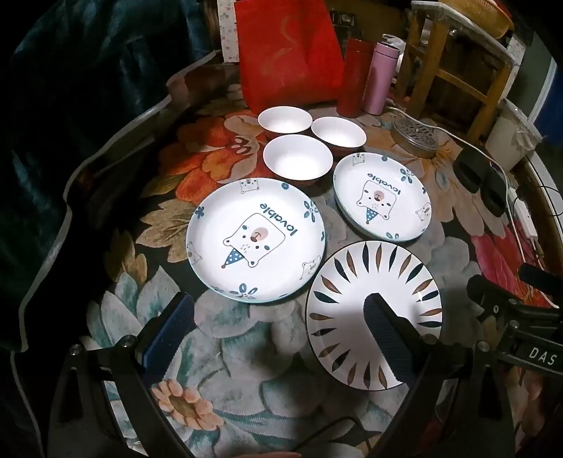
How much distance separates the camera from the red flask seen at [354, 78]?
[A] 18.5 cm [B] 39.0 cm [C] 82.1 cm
[B] 39.0 cm

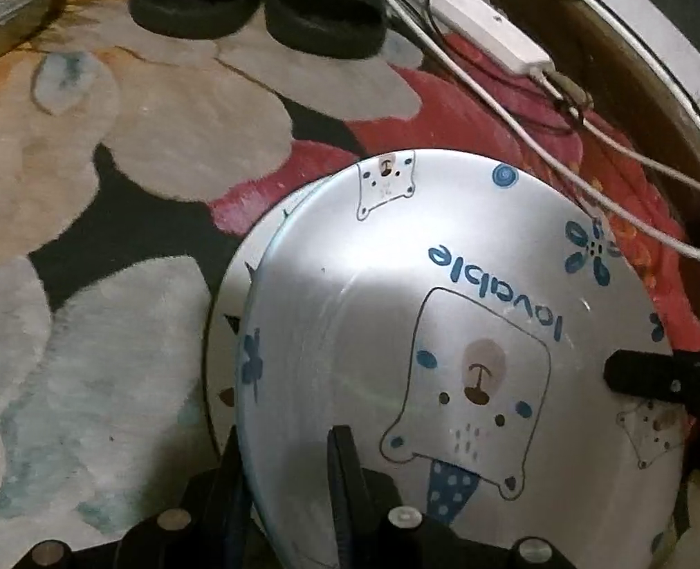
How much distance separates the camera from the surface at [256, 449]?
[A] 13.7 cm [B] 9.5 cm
[B] 9.5 cm

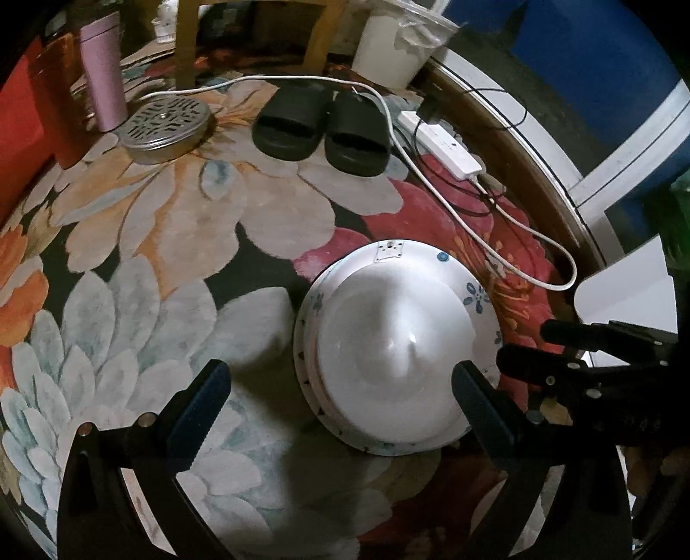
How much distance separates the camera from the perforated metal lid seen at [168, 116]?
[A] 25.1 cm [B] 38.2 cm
[A] 25.1 cm

